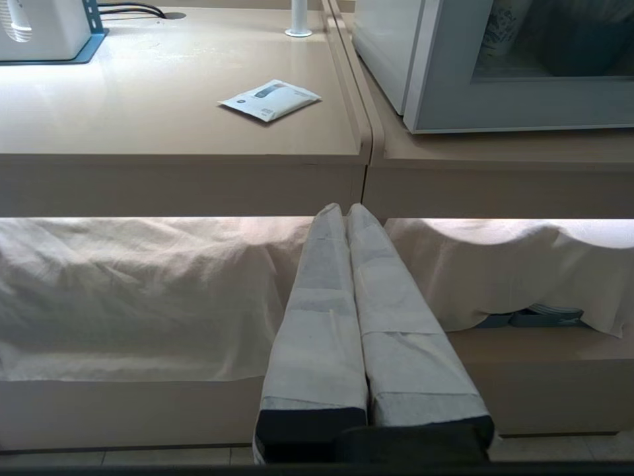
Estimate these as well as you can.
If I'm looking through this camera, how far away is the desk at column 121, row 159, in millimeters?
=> 520 millimeters.
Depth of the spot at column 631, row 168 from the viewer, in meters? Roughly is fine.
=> 0.58 meters.
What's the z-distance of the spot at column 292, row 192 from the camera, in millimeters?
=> 575 millimeters.
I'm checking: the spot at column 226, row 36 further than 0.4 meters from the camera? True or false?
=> True.
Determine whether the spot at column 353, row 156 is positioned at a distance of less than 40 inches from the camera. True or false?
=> True.
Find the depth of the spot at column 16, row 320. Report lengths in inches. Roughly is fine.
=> 33 inches.
